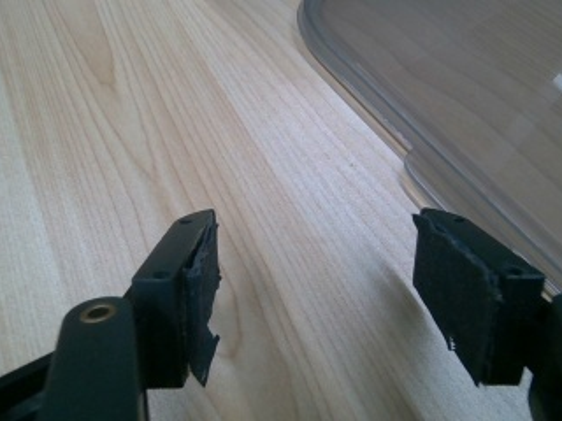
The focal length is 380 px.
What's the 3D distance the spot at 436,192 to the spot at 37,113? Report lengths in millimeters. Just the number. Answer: 153
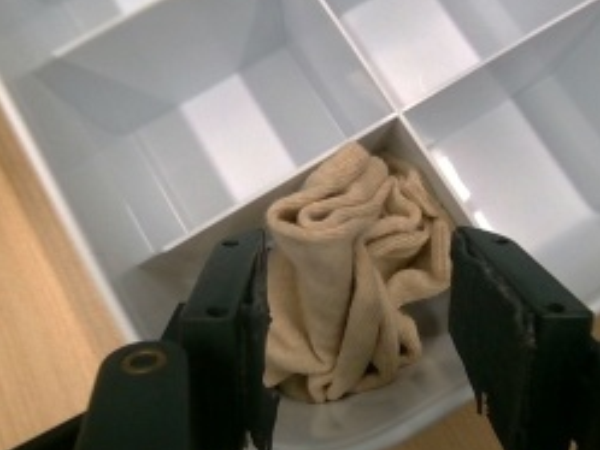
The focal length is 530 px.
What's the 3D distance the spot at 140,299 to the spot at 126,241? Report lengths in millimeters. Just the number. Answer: 22
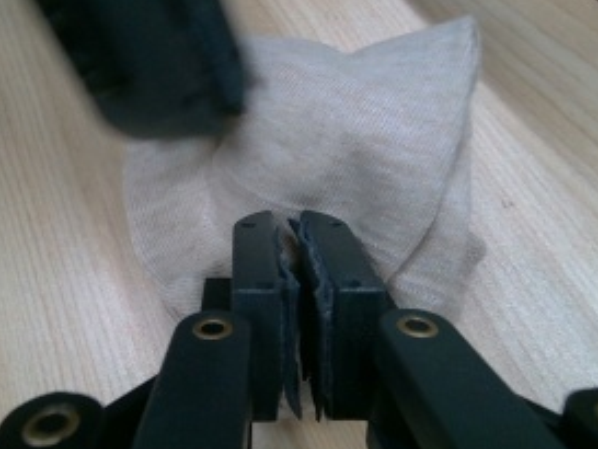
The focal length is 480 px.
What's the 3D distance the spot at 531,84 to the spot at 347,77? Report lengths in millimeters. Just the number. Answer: 80
